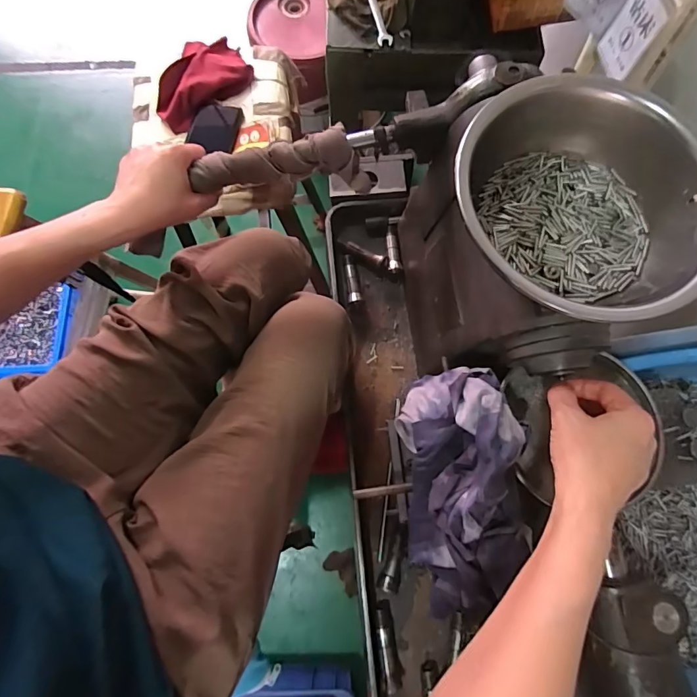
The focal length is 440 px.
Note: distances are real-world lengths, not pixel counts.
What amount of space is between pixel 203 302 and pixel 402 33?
573 mm

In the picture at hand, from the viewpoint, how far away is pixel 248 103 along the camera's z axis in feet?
2.264

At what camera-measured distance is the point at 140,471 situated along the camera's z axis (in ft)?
1.498

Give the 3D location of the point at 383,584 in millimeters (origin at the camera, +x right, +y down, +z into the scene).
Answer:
(41, 266, 534)

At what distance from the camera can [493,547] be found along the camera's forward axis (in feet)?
1.108

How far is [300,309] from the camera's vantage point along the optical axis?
0.498 m

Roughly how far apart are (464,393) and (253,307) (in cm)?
25.3

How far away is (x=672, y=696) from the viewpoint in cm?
30.1

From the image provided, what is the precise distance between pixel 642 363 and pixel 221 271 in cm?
48.0

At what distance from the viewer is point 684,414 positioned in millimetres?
412

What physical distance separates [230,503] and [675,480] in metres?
0.413

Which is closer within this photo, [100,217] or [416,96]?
[100,217]

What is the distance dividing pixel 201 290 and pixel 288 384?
13.7 centimetres

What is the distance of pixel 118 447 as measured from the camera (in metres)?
0.451

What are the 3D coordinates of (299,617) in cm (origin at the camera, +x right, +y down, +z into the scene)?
(-12.1, 65.7, 116.5)

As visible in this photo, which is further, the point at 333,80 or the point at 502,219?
the point at 333,80

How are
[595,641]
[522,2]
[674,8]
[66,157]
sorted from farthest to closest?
[66,157], [522,2], [674,8], [595,641]

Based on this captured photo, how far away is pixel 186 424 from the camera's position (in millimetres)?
486

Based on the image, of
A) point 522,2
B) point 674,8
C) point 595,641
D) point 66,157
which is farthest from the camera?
point 66,157

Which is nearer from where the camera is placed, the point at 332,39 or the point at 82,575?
the point at 82,575

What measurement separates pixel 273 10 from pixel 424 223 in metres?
1.118

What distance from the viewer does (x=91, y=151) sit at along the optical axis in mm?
1502

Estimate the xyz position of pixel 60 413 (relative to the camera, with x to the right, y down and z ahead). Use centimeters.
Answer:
(-27.3, 5.8, 43.1)
